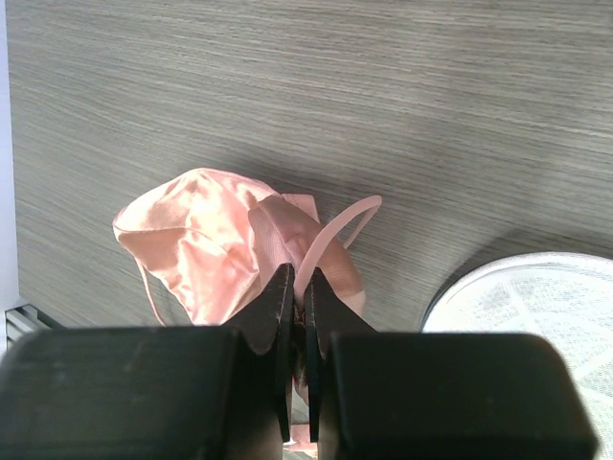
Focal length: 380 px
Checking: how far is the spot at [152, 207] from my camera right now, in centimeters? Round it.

29 centimeters

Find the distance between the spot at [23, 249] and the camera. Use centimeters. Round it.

47 centimeters

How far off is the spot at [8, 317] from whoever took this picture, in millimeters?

514 millimeters

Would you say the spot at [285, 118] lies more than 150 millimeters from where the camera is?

Yes

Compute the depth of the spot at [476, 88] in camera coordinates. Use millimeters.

207 millimeters

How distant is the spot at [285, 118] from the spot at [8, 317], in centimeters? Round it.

51 centimeters

